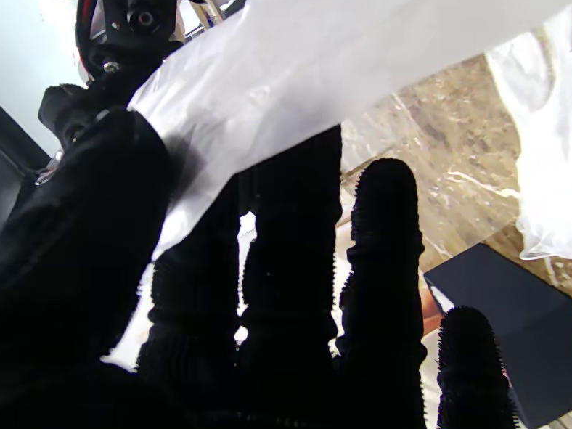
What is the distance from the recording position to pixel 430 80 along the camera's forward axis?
13.83 inches

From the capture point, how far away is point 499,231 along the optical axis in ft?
1.269

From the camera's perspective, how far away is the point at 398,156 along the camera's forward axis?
522 millimetres

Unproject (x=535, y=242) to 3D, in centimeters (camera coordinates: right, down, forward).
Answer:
(20.2, 2.3, 33.7)

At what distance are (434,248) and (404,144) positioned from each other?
18.9cm

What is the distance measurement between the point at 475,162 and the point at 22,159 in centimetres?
452.6

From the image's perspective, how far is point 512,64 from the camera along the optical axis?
0.252 m

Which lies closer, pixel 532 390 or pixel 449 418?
pixel 449 418

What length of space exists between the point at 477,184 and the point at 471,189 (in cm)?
1.5

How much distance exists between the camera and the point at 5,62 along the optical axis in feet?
11.688

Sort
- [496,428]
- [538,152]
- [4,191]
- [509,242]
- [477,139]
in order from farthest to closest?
[4,191], [509,242], [477,139], [538,152], [496,428]

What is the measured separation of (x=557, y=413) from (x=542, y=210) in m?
0.216

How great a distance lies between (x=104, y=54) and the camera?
0.769 ft

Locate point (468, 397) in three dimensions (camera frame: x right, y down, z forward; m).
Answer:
(0.052, 0.052, 0.114)

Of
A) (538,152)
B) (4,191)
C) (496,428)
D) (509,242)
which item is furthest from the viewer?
(4,191)

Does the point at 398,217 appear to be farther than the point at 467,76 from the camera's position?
No

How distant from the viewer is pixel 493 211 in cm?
37.7

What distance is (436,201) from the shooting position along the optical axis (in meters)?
0.487

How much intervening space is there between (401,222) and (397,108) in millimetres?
351

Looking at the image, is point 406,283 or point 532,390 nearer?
point 406,283

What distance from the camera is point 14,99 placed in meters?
3.654

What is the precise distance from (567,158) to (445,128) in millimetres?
130

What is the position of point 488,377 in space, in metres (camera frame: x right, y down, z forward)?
(0.059, 0.048, 0.119)
